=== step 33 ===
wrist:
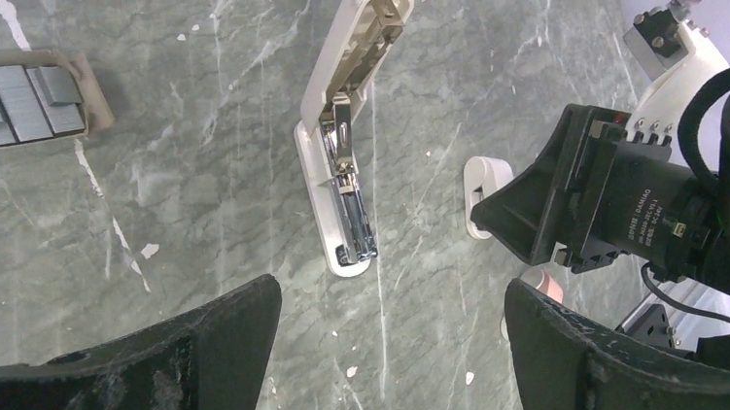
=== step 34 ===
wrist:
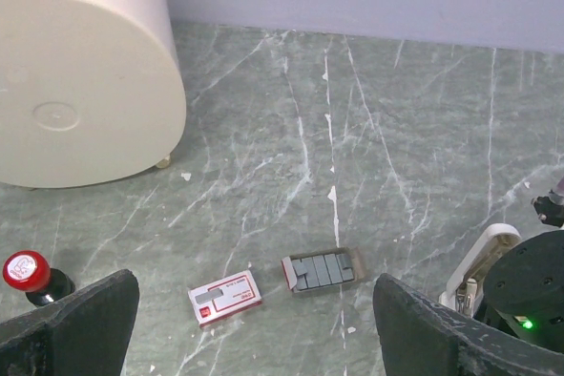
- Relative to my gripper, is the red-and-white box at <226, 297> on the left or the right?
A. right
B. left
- B. left
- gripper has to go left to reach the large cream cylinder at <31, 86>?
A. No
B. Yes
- B. Yes
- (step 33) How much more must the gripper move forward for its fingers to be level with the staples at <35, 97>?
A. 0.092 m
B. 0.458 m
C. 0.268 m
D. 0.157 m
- A. 0.092 m
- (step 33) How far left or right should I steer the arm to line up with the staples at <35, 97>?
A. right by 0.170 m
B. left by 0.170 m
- B. left by 0.170 m
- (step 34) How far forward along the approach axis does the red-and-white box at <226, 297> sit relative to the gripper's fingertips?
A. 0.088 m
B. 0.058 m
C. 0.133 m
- C. 0.133 m
